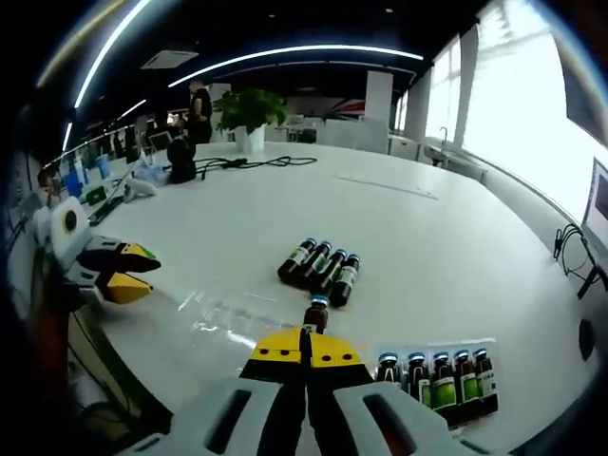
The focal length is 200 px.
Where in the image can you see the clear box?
(446,353)

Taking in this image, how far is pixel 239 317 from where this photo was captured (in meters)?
0.167

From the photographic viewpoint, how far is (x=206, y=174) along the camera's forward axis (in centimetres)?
54.5

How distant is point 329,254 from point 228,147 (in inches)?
40.02

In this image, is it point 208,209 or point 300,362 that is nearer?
point 300,362

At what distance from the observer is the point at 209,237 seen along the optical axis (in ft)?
0.895

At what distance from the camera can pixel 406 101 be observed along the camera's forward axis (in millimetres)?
4301

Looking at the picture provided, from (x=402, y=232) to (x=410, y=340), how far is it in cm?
19.9

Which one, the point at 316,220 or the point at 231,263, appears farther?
the point at 316,220

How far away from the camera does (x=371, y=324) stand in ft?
0.554

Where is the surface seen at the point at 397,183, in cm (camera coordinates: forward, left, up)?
(53.9, -24.7, 14.5)

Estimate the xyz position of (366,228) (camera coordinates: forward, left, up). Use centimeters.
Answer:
(31.4, -8.5, 0.8)

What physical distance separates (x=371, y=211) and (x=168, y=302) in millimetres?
356

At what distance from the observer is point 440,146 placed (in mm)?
2349

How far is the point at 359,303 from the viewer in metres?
0.190

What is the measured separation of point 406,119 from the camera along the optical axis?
437.4 centimetres

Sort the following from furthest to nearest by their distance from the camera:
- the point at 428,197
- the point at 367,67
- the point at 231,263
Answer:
the point at 367,67
the point at 428,197
the point at 231,263

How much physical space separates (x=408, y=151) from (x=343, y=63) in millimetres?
3309
